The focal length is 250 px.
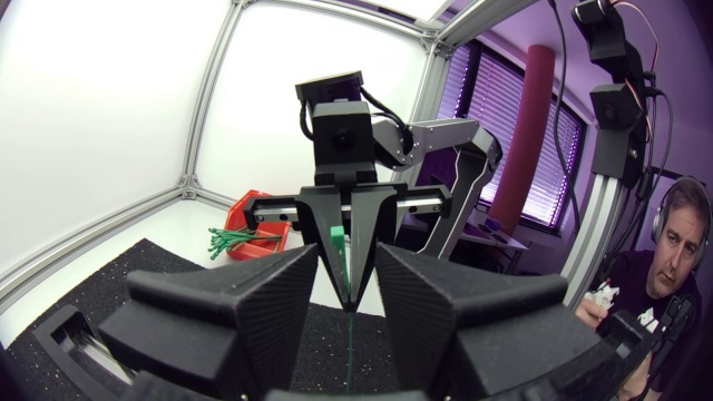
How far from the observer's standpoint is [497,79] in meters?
2.252

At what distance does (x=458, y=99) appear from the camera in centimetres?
231.4

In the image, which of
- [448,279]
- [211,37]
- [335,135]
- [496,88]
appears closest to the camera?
[448,279]

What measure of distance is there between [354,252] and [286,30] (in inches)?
32.71

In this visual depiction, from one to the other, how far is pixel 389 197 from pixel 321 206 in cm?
4.5

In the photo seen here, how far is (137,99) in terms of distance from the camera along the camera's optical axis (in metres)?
0.437

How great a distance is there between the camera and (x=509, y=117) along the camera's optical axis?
234.2cm

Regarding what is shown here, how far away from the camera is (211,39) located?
66.1 cm

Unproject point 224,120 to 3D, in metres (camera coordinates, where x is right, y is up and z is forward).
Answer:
(-0.416, 0.209, 0.776)

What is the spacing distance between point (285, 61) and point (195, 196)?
0.557 m

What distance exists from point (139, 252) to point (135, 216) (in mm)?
167

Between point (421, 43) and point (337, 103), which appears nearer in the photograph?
point (337, 103)

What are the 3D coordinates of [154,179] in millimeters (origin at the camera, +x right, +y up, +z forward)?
(-583, 6, 607)

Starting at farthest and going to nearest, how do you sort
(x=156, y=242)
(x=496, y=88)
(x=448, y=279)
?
1. (x=496, y=88)
2. (x=156, y=242)
3. (x=448, y=279)

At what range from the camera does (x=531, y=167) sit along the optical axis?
5.992 feet

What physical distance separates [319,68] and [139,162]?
24.34 inches

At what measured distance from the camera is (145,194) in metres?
0.574

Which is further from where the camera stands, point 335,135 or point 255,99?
point 255,99

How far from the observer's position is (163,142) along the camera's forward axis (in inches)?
23.96

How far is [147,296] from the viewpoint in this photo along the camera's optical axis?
36 millimetres

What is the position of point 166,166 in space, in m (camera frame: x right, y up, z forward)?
(-0.575, 0.049, 0.661)

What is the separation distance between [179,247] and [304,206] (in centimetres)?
51.7

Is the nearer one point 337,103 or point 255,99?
point 337,103
